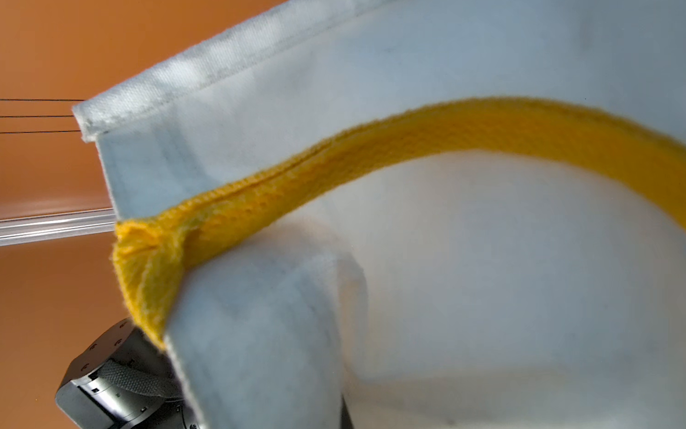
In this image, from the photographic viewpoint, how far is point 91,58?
1.248ft

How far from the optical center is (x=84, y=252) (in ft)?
2.450

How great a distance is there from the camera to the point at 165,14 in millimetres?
361

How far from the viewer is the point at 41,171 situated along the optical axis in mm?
542

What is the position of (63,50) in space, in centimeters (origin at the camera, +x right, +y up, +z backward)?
(-34.6, 18.8, -35.9)

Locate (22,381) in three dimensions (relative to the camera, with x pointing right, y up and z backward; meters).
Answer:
(-0.695, -0.338, -0.611)

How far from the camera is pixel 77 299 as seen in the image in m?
0.707

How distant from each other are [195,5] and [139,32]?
0.081 meters

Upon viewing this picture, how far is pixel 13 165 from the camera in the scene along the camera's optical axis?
1.649 feet

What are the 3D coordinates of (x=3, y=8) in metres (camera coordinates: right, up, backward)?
(-0.359, 0.202, -0.303)

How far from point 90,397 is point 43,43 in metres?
0.380

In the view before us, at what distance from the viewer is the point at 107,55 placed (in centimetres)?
38.4

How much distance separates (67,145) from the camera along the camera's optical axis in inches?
19.82

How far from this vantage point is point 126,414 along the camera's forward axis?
0.232 meters
